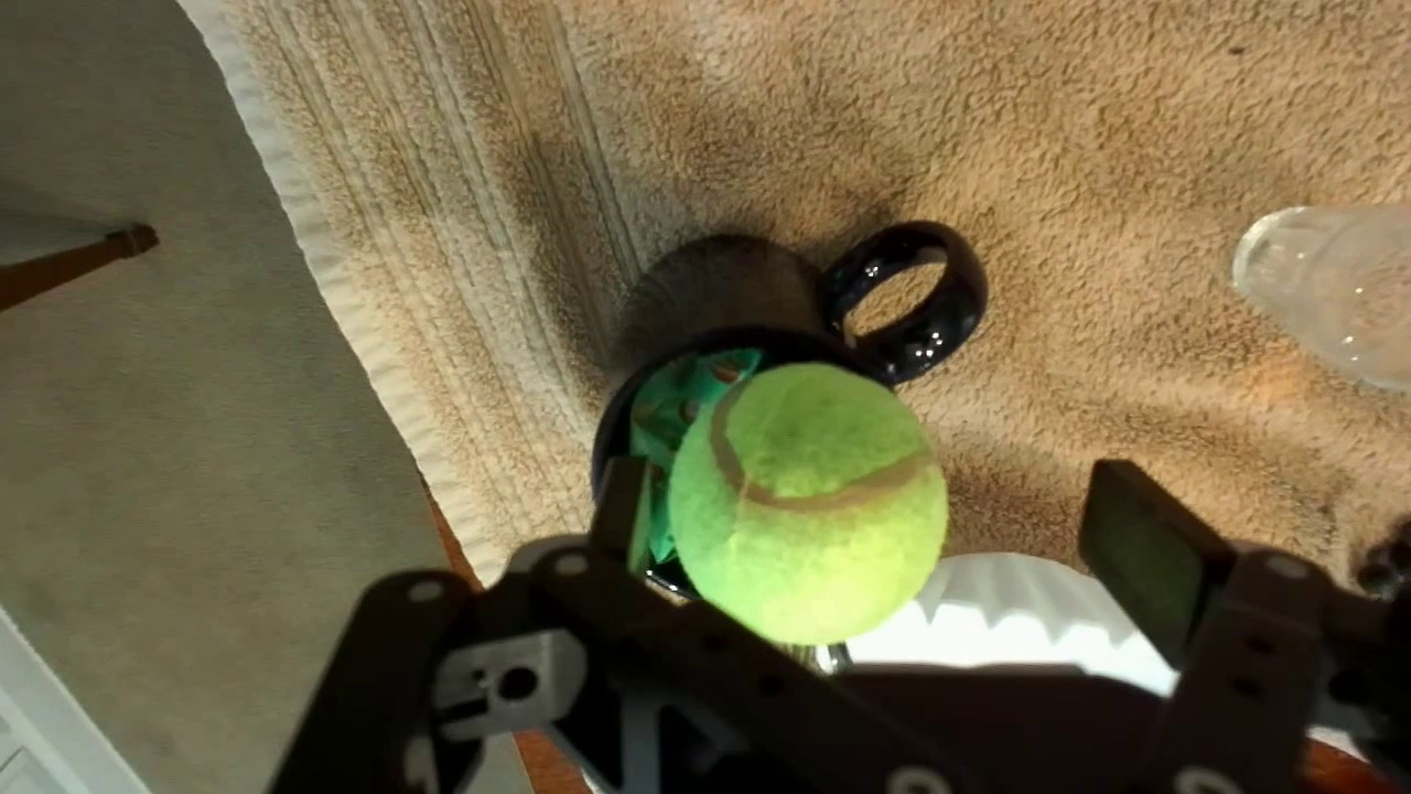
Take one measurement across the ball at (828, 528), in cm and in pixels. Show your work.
Actual span ≈ 5.9 cm
Edges: (716, 402), (899, 608)
Span in the image = √((899 − 716)² + (608 − 402)²) = 276 px
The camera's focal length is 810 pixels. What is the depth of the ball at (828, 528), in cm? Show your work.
Distance = focal length × actual span / span in the image = 810 × 5.9 / 276 = 17.3 cm
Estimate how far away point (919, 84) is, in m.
0.250
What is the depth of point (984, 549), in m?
0.309
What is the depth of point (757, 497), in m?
0.160
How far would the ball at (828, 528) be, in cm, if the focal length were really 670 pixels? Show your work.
Distance = focal length × actual span / span in the image = 670 × 5.9 / 276 = 14.3 cm
